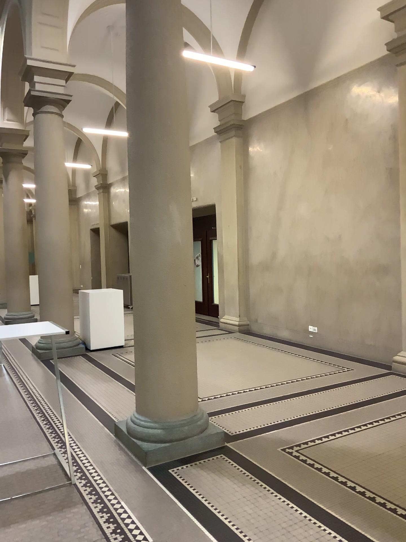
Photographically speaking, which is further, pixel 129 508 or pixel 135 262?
pixel 135 262

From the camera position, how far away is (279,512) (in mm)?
2746

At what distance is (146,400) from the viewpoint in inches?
146

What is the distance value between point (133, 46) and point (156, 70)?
247mm

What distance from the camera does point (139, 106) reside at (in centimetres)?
359

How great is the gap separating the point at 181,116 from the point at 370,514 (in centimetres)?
313

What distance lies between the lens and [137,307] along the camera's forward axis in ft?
12.1

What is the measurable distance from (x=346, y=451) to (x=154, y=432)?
1525mm

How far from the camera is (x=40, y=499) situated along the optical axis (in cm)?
298

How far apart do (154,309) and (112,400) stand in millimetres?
1686

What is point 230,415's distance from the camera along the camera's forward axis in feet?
14.3

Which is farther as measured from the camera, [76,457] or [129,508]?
[76,457]

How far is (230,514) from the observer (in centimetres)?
272

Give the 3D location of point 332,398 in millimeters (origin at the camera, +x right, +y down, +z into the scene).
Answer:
(1388, 1419, 4820)

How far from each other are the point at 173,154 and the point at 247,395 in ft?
8.95

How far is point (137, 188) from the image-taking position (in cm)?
362

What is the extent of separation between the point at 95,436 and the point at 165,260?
172 cm

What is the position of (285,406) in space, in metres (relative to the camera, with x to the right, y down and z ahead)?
(0.85, 1.44, 4.58)

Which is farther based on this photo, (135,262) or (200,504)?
(135,262)

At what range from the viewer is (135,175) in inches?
143

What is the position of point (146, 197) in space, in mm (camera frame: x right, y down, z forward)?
(-451, -546, 3619)
